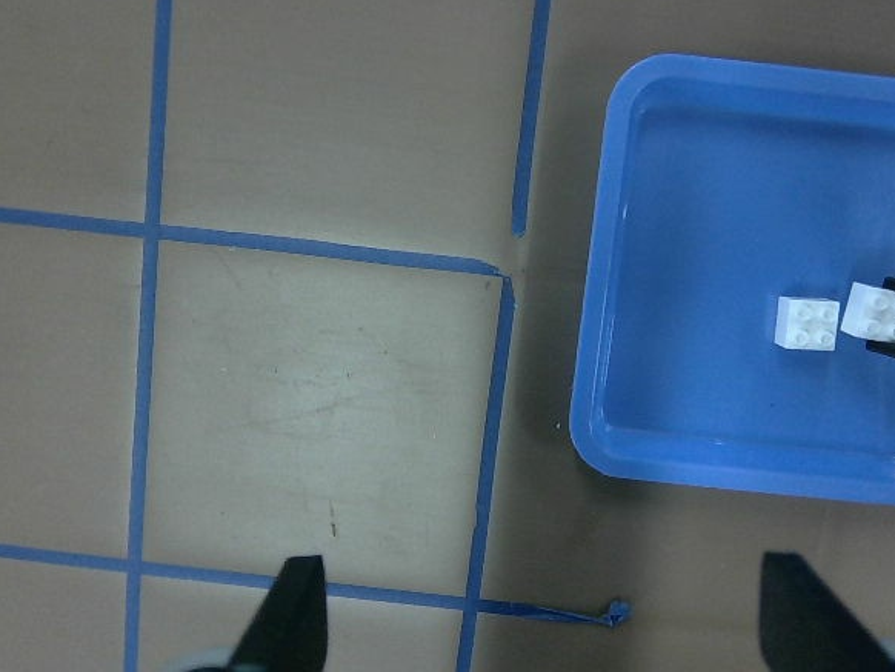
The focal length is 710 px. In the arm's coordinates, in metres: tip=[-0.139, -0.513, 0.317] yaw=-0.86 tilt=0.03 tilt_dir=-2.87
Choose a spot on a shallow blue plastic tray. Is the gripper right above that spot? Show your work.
Shallow blue plastic tray: pixel (758, 183)
Going straight down, the gripper lands at: (515, 329)
Error right in the picture ≈ 0.160 m
Error up in the picture ≈ 0.096 m
Picture right, in the arm's axes = (cos(yaw), sin(yaw)) = (cos(-0.86), sin(-0.86)) = (0.652, -0.758)
Picture up, in the arm's axes = (-sin(yaw), cos(yaw)) = (0.758, 0.652)
Move = error right × picture right + error up × picture up = 0.160 × (0.652, -0.758) + 0.096 × (0.758, 0.652) = (0.177, -0.059) m
Goal = tip + move = (-0.139, -0.513) + (0.177, -0.059) = (0.038, -0.572) m
Distance to move = √(0.177² + (-0.059)²) = 0.187 m
Lined up (within 0.02 m)? 0.187 ≥ 0.02, so no
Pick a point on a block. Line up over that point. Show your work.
Block: pixel (806, 319)
Going straight down, the gripper lands at: (515, 329)
Error right in the picture ≈ 0.186 m
Error up in the picture ≈ 0.009 m
Picture right, in the arm's axes = (cos(yaw), sin(yaw)) = (cos(-0.86), sin(-0.86)) = (0.652, -0.758)
Picture up, in the arm's axes = (-sin(yaw), cos(yaw)) = (0.758, 0.652)
Move = error right × picture right + error up × picture up = 0.186 × (0.652, -0.758) + 0.009 × (0.758, 0.652) = (0.128, -0.135) m
Goal = tip + move = (-0.139, -0.513) + (0.128, -0.135) = (-0.011, -0.648) m
Distance to move = √(0.128² + (-0.135)²) = 0.186 m
Already lined up (within 0.02 m)? 0.186 ≥ 0.02, so no
